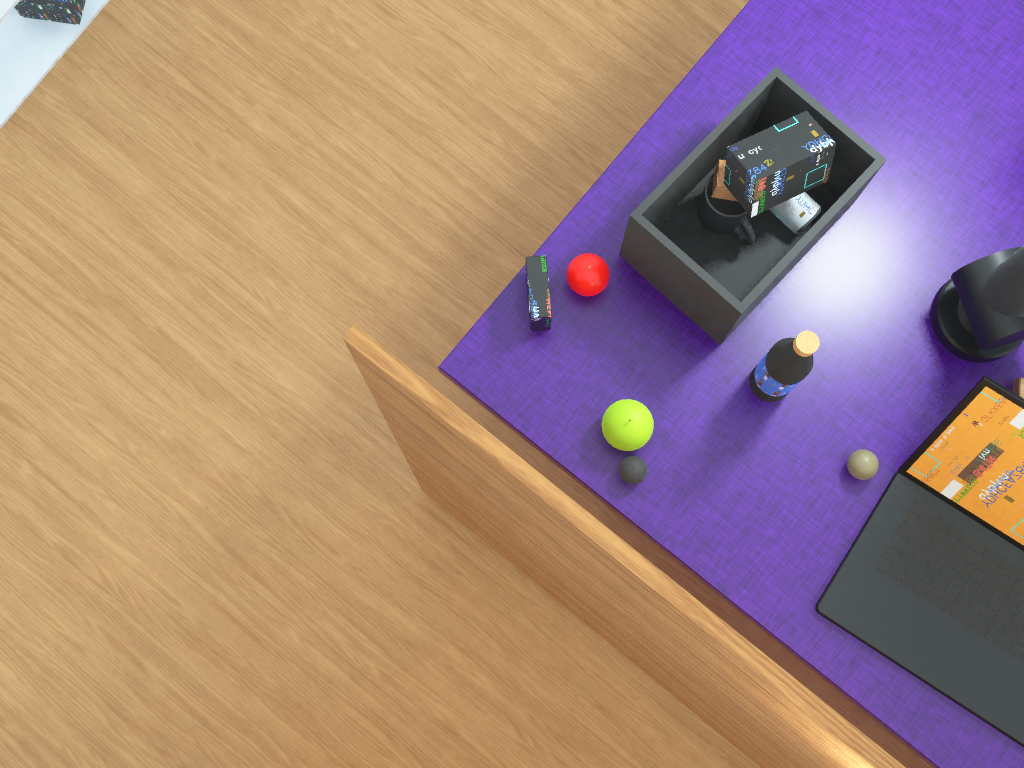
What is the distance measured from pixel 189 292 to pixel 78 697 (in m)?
0.848

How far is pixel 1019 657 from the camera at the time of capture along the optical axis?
169.2cm

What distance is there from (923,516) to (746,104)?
2.051 ft

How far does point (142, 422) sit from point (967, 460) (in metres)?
1.636

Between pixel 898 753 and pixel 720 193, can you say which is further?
pixel 898 753

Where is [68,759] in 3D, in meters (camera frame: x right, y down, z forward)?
(-0.865, 0.732, 2.409)

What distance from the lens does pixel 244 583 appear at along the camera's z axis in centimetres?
248.3

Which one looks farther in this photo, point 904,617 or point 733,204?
point 733,204

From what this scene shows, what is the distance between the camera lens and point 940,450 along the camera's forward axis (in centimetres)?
169.1

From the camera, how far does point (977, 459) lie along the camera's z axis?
5.481ft

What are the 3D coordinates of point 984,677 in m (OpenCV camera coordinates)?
(0.645, 0.401, 1.687)

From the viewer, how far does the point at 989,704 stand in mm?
1679

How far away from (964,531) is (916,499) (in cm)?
7.8

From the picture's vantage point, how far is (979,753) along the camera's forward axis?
1677 millimetres

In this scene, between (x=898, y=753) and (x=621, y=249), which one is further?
(x=898, y=753)

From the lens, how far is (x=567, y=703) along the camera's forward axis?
2435 mm

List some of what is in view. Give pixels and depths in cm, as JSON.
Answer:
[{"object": "laptop", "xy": [949, 562], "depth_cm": 171.9}, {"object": "box", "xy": [538, 293], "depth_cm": 174.0}]

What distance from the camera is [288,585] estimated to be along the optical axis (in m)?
2.483
